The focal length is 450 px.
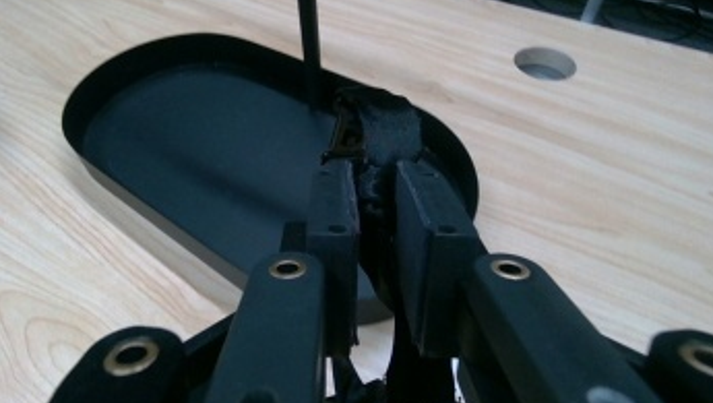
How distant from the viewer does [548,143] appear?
1.031 feet

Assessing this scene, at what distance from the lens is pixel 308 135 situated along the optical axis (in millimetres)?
317

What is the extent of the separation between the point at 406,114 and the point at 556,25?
36.4 cm

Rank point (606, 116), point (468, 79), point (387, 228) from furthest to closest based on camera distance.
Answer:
point (468, 79) → point (606, 116) → point (387, 228)

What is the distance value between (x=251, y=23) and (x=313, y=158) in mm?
200

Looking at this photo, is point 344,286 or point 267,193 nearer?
point 344,286

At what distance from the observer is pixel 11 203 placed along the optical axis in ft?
0.924

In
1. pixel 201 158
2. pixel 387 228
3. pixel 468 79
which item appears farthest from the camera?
pixel 468 79

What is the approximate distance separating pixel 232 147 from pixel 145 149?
6.2 centimetres

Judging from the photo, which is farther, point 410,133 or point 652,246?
point 652,246

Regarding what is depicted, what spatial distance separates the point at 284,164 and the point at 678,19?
188.8 cm

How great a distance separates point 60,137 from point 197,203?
0.137 meters

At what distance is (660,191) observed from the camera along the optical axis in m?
0.287

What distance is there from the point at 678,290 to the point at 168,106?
0.351 meters

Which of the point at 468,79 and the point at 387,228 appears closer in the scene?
the point at 387,228

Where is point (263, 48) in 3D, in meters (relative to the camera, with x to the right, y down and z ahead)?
(-0.072, -0.118, 0.340)

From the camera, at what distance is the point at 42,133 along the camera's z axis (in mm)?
326

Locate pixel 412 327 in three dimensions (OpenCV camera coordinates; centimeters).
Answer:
(1.0, 2.3, 8.5)

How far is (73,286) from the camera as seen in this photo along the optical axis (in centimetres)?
24.3

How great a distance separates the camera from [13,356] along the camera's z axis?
0.218 m

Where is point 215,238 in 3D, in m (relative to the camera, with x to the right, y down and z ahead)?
(-0.082, 0.022, 0.261)

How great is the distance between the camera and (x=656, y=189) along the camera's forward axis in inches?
11.35

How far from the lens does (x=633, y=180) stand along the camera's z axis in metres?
0.292
